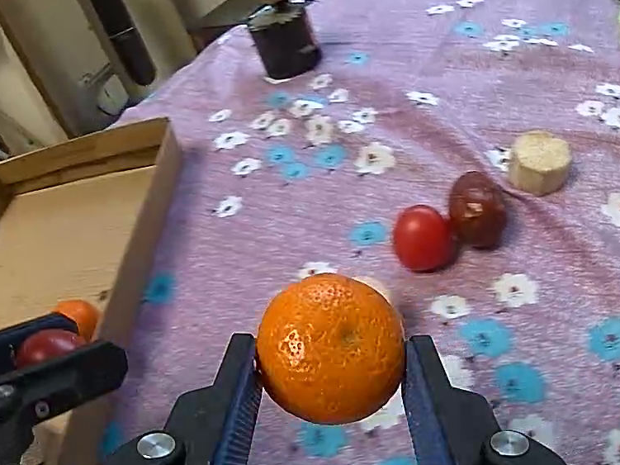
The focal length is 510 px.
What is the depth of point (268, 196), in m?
0.332
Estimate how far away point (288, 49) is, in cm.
43.2
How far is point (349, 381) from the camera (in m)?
0.107
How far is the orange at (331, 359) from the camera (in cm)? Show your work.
Real size ≈ 3.5 cm
Endpoints: (331, 273), (331, 424)
Size in the image = 424 − 273 = 151 px
Distance = focal length × real size ÷ size in the image = 510 × 3.5 ÷ 151 = 11.8 cm
